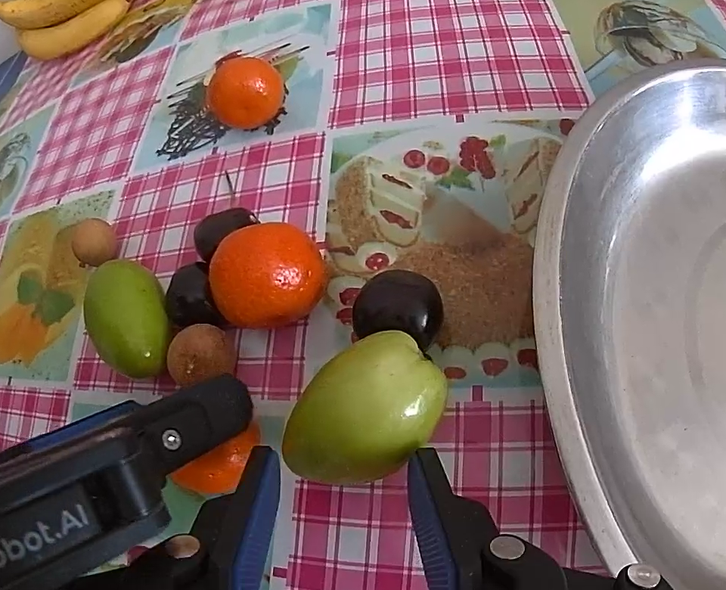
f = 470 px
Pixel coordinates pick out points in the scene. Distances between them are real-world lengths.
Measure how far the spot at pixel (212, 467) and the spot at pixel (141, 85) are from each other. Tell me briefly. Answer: 273 millimeters or so.
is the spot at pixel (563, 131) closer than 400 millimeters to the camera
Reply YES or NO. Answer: YES
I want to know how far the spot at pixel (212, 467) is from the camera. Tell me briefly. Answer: The spot at pixel (212, 467) sits about 140 millimeters away.
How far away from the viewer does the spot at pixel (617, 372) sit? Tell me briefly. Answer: Its depth is about 137 millimeters.
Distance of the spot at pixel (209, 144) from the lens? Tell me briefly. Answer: Maybe 232 millimeters.
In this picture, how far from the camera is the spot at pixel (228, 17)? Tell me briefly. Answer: Approximately 282 millimeters.
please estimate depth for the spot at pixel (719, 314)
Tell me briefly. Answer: Approximately 135 millimeters.
